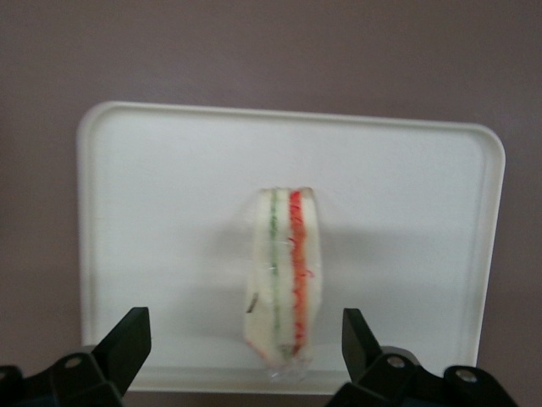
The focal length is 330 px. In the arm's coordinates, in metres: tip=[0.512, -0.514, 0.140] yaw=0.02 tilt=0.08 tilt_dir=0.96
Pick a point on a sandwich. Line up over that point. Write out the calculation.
Sandwich: pixel (283, 280)
Going straight down, the gripper lands at: (251, 259)
Gap right in the image ≈ 0.024 m
Gap up in the image ≈ -0.010 m
Image right, in the arm's axes = (cos(yaw), sin(yaw)) = (cos(0.02), sin(0.02)) = (1.000, 0.020)
Image up, in the arm's axes = (-sin(yaw), cos(yaw)) = (-0.020, 1.000)
Move = gap right × image right + gap up × image up = 0.024 × (1.000, 0.020) + (-0.010) × (-0.020, 1.000) = (0.024, -0.010) m
New position = tip + move = (0.512, -0.514) + (0.024, -0.010) = (0.536, -0.524) m
Length of the move = √(0.024² + (-0.010)²) = 0.026 m
Already lined up (within 0.02 m)? 0.026 ≥ 0.02, so no
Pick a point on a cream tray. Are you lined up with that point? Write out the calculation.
Cream tray: pixel (161, 212)
Going straight down, the gripper lands at: (251, 259)
Gap right in the image ≈ -0.081 m
Gap up in the image ≈ 0.036 m
Image right, in the arm's axes = (cos(yaw), sin(yaw)) = (cos(0.02), sin(0.02)) = (1.000, 0.020)
Image up, in the arm's axes = (-sin(yaw), cos(yaw)) = (-0.020, 1.000)
Move = gap right × image right + gap up × image up = -0.081 × (1.000, 0.020) + 0.036 × (-0.020, 1.000) = (-0.082, 0.034) m
New position = tip + move = (0.512, -0.514) + (-0.082, 0.034) = (0.430, -0.480) m
Length of the move = √((-0.082)² + 0.034²) = 0.089 m
Lined up (within 0.02 m)? 0.089 ≥ 0.02, so no
